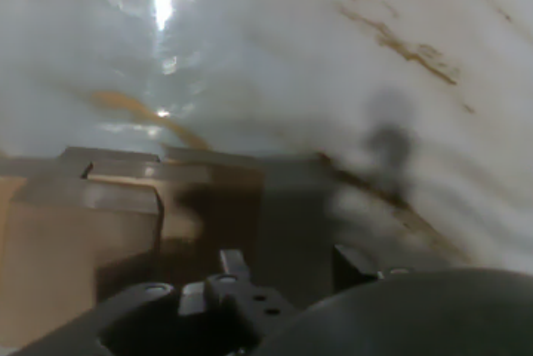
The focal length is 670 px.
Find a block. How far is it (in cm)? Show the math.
Pixel: (83, 224)
Edges: (3, 255), (148, 276)
Span in the image = √((148 − 3)² + (276 − 255)²) = 147 px
True span ≈ 5.8 cm
Depth = focal length × true span ÷ span in the image = 670 × 5.8 ÷ 147 = 26.4 cm
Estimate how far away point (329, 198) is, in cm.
43.7
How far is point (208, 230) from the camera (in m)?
0.337
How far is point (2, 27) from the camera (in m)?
0.427
